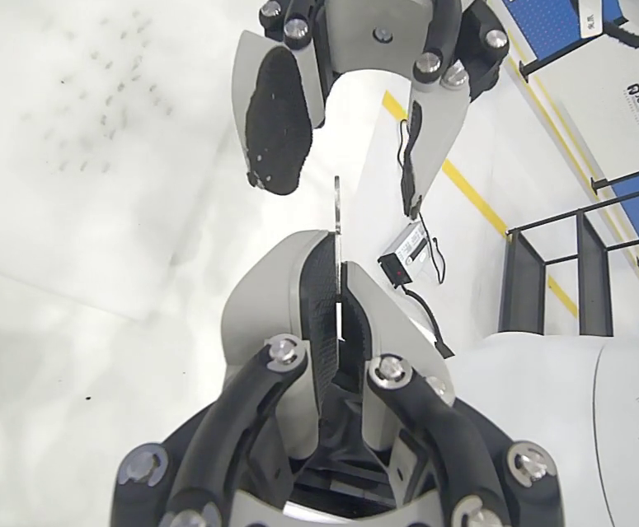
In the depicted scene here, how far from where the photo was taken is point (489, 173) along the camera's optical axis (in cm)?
219.3

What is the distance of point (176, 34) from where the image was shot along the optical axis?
31.9 cm

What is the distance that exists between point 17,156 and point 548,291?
2.66 meters

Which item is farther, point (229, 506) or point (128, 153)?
point (128, 153)

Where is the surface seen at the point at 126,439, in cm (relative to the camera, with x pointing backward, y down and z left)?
(-24.0, 10.6, 11.7)

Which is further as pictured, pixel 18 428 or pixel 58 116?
pixel 58 116

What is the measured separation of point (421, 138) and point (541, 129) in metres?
3.42

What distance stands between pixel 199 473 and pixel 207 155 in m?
0.29

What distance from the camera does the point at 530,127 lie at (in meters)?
2.81

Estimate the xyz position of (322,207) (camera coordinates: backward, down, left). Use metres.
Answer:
(-0.397, -0.056, -0.004)

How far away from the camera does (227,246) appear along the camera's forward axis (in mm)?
314

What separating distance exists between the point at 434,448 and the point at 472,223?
6.748ft

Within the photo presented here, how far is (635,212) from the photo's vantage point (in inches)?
136.25

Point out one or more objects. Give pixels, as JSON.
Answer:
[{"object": "key", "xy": [337, 206]}]

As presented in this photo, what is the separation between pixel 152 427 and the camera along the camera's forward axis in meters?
0.25

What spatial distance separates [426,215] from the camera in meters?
1.70

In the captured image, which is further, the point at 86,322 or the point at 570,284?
the point at 570,284

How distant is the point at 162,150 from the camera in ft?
0.96
